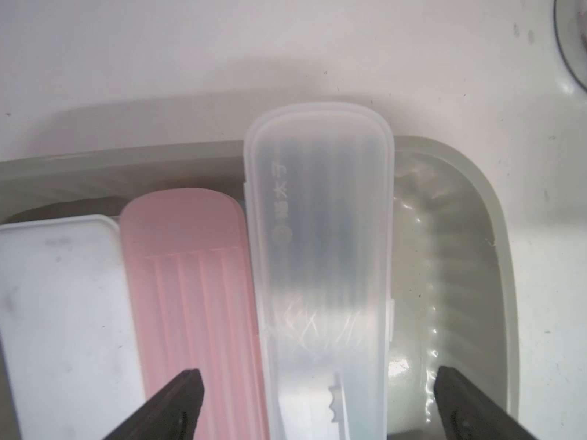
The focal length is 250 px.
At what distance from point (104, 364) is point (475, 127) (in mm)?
325

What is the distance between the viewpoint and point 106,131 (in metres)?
0.196

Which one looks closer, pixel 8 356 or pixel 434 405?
pixel 8 356

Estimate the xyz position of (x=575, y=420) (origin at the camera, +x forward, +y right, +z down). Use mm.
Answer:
(213, 249, 166)

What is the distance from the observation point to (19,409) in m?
0.164

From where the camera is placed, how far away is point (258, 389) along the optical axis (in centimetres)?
16.6

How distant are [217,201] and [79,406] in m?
0.163

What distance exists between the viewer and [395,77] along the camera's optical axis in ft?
0.660

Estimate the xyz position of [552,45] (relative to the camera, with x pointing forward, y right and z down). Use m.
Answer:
(0.205, 0.213, -0.135)

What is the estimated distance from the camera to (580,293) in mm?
209

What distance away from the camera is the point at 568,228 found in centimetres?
20.7

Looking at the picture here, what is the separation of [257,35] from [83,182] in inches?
6.36

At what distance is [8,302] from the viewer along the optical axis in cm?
16.1

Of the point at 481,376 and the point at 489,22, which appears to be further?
the point at 489,22

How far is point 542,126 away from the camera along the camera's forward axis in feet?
0.674

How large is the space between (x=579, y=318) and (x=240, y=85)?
341 mm

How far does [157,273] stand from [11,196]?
3.83 inches

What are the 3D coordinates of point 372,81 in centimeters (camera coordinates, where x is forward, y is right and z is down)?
(20.1, 6.4, -10.4)

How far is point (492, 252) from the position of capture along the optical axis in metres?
0.147

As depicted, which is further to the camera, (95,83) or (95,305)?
(95,83)

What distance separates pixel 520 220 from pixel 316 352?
0.198 metres
